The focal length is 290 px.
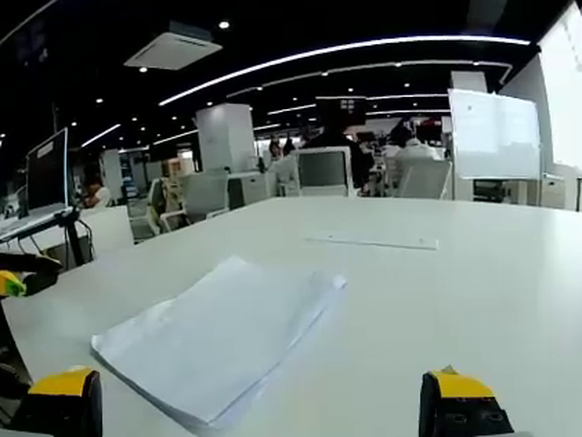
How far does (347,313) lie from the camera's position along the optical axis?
33.1 centimetres

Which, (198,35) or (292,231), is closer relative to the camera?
(292,231)

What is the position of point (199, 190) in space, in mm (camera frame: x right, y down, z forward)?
(-888, -289, 2754)

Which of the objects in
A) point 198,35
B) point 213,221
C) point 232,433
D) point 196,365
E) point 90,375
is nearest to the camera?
point 90,375

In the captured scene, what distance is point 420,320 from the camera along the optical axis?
0.297 metres

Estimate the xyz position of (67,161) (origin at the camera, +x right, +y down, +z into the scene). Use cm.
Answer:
(-63.6, -18.5, 64.7)

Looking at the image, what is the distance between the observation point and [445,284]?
1.222ft

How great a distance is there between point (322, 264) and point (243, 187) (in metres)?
3.480

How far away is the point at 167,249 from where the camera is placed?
2.194ft

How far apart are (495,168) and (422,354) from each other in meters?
2.034

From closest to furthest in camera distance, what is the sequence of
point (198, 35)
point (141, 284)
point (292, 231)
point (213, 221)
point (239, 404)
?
point (239, 404) → point (141, 284) → point (292, 231) → point (213, 221) → point (198, 35)

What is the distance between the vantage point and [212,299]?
15.25 inches

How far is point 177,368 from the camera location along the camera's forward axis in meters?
0.235

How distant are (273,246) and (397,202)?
0.588 meters

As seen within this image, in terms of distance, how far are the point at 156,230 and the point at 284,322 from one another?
8.163ft

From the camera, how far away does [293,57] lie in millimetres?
4075

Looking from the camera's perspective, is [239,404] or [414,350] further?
[414,350]

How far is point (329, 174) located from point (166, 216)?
142.7 centimetres

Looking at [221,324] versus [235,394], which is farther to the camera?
[221,324]

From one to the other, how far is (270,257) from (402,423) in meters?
0.419

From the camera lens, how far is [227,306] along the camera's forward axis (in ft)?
1.193

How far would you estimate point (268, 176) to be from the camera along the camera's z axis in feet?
12.407

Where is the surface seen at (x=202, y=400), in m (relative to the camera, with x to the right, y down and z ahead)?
(-0.068, 0.144, 0.190)
